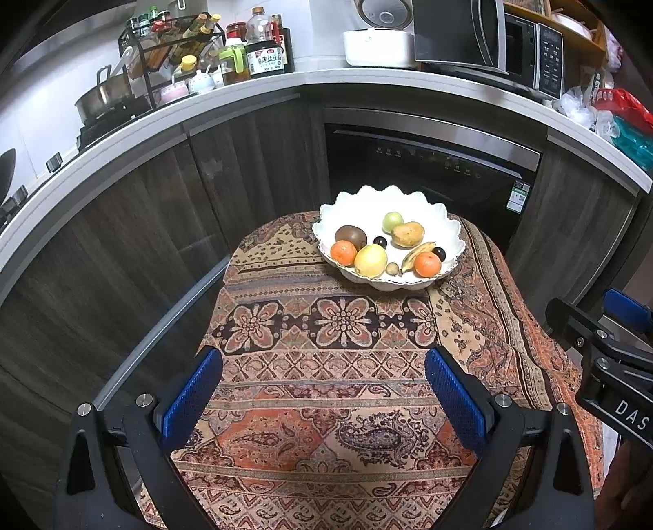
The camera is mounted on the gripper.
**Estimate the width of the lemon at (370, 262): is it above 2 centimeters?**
yes

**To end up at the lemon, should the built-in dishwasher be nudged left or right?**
left

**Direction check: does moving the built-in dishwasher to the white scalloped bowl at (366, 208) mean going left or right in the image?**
left

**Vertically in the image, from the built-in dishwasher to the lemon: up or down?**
down

